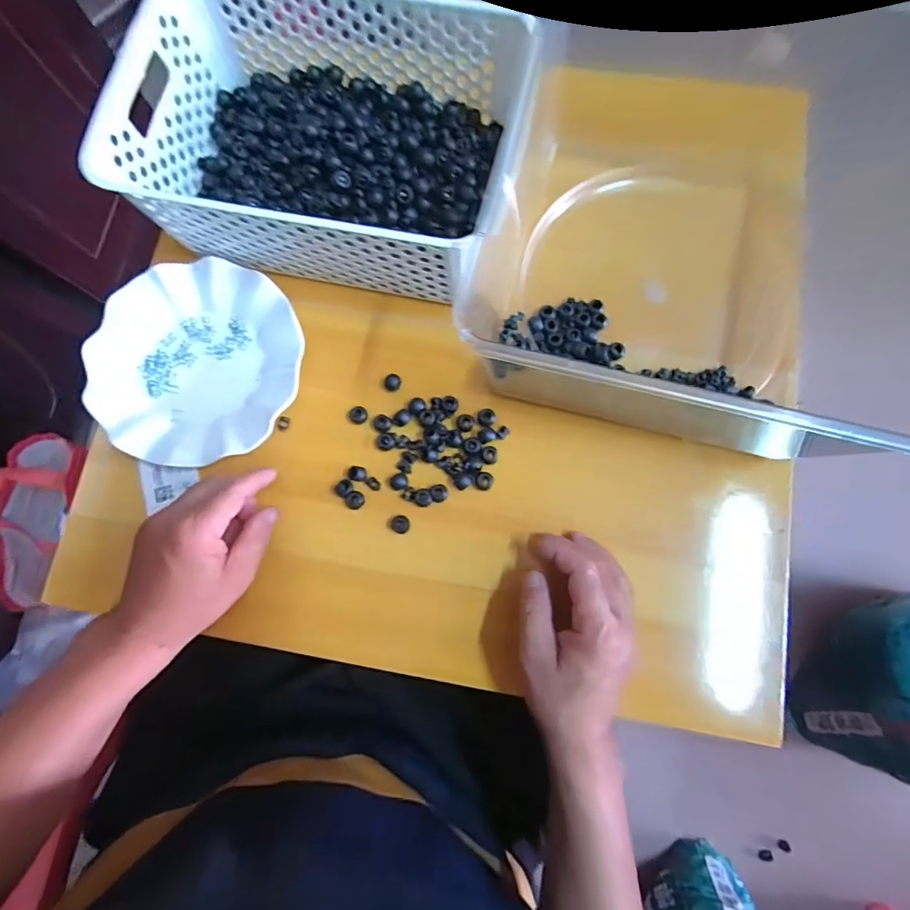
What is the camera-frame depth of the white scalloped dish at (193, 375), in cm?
41.8
